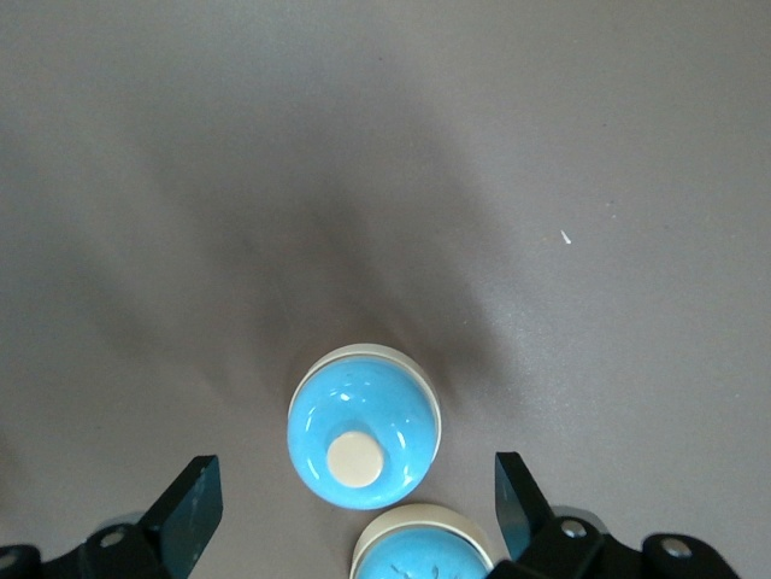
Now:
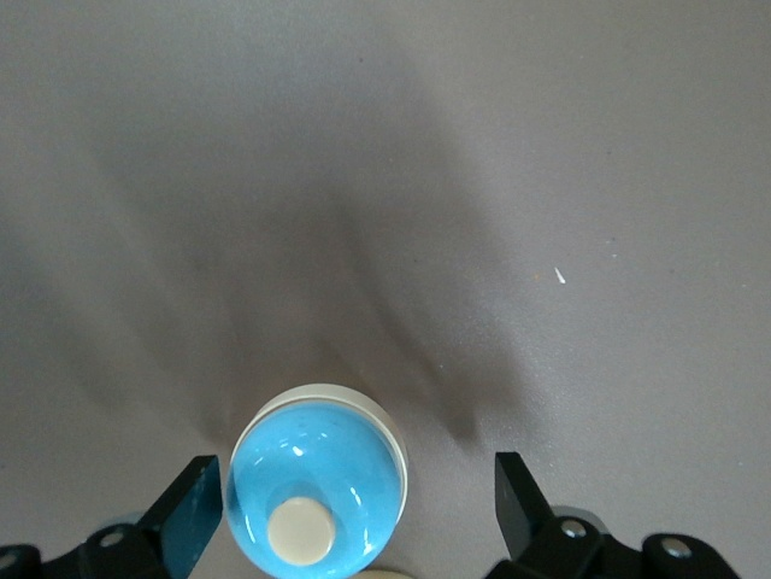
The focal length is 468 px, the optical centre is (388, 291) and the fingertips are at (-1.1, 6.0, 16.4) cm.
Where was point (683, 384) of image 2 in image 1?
[682, 328]
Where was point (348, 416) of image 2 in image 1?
[388, 368]
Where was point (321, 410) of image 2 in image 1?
[364, 364]
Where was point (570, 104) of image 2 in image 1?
[567, 84]
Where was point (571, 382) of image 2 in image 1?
[580, 331]
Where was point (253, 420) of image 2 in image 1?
[306, 375]
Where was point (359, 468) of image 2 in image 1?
[400, 409]
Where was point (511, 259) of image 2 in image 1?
[522, 225]
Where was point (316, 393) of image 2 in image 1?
[359, 350]
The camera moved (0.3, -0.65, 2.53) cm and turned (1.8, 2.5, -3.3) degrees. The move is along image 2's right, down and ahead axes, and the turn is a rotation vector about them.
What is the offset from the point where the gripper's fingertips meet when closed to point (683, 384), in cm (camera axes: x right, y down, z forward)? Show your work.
In image 1: (682, 328)
Lens distortion: small
Without the rotation = (682, 328) rotated by (-1.8, -2.5, 3.3) degrees = (652, 358)
Parallax in x = 652 - 683 = -31 px
Pixels from centre = 652 - 388 = 264 px
Depth = (focal length * move right - pixels from centre * move ahead) / parallax = (468 * 0.3 - 264 * 2.53) / (-31) = (140.4 - 667.92) / (-31) = -527.52 / (-31) = 17.0 cm
Right of the camera: about 10.9 cm
Down from the camera: about 3.4 cm
Offset = (right, down, depth) - fingertips = (10.9, 3.4, 17.0) - (-1.1, 6.0, 16.4) = (12.0, -2.6, 0.6) cm
Between the fingers? no
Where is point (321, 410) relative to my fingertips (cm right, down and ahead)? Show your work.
In image 1: (364, 364)
Lens distortion: small
Without the rotation = (364, 364) rotated by (-1.8, -2.5, 3.3) degrees = (339, 377)
Parallax in y = 377 - 410 = -33 px
Pixels from centre = 377 - 291 = 86 px
Depth = (focal length * move down - pixels from centre * move ahead) / parallax = (468 * (-0.65) - 86 * 2.53) / (-33) = (-304.2 - 217.58) / (-33) = -521.78 / (-33) = 15.8 cm
Right of the camera = (x - centre x) * depth / focal length = (321 - 388) * 15.8 / 468 = -2.3 cm
Down from the camera = (y - centre y) * depth / focal length = (410 - 291) * 15.8 / 468 = 4.0 cm
Offset = (right, down, depth) - fingertips = (-2.3, 4.0, 15.8) - (-1.1, 6.0, 16.4) = (-1.2, -2.0, -0.6) cm
Between the fingers? no
